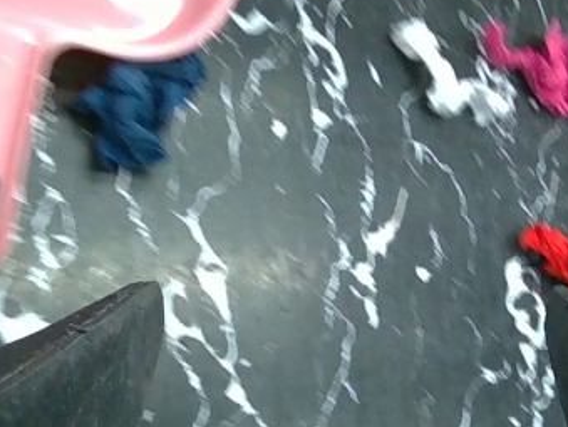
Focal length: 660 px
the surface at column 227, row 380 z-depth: 24.6 centimeters.
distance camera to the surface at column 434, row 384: 28.1 centimeters.
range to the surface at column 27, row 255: 22.8 centimeters.
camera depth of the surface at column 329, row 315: 26.8 centimeters.
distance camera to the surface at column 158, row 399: 23.5 centimeters.
